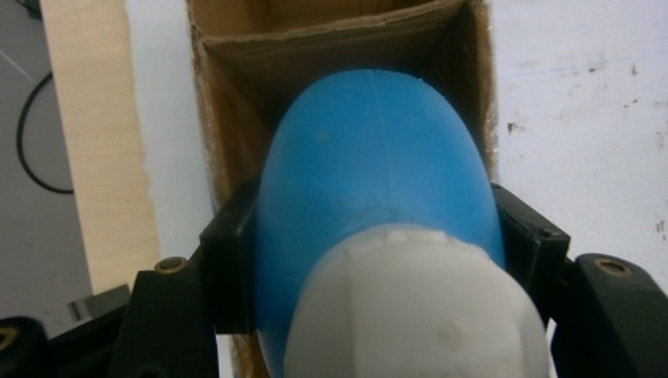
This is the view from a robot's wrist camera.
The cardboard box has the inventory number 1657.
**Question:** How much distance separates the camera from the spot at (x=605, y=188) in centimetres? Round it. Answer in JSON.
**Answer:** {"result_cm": 27}

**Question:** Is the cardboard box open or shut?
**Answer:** The cardboard box is open at the top.

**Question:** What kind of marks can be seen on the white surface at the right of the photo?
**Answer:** It has small dark specks and smudges scattered over it.

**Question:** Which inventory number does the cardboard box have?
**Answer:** Number 1657

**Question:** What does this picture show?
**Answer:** A black two-fingered gripper is holding a blue bottle with a white cap over an open cardboard box.

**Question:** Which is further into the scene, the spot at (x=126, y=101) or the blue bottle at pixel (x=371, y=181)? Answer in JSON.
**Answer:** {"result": "spot at (x=126, y=101)"}

